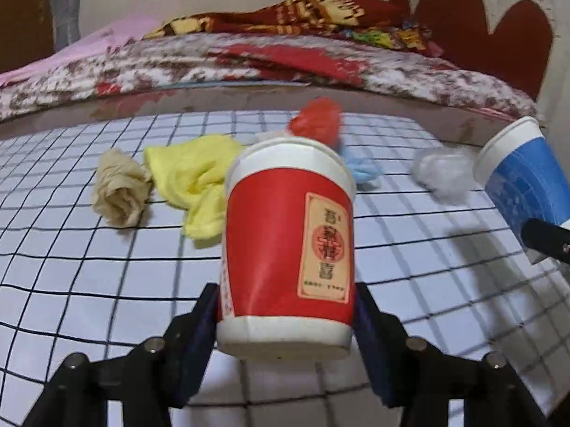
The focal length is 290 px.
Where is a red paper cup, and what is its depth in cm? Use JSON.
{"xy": [287, 242], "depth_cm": 9.7}
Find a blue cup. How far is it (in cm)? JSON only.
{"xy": [526, 181], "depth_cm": 13.3}
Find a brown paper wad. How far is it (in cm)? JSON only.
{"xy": [121, 188], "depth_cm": 21.2}
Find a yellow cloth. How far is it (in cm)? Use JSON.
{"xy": [196, 176], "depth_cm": 24.5}
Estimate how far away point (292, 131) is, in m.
0.289
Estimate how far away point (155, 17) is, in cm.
140.3
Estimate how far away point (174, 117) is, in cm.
43.6
